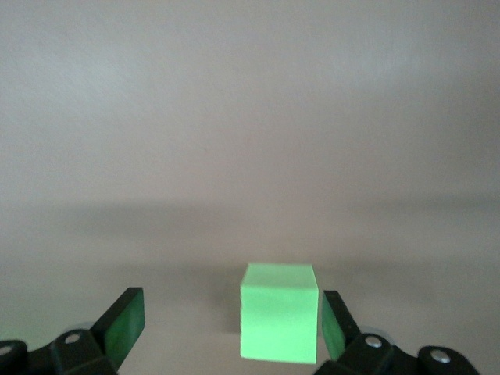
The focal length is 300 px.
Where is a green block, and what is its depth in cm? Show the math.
Location: (280, 293)
Endpoints: (240, 311), (316, 314)
Apparent size = sqrt((316 - 240)^2 + (314 - 311)^2) = 76 px
True size: about 5.7 cm
Distance = focal length * true size / apparent size = 300 * 5.7 / 76 = 22.5 cm
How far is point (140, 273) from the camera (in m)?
0.302
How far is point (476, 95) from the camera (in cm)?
24.5
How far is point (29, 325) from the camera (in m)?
0.326
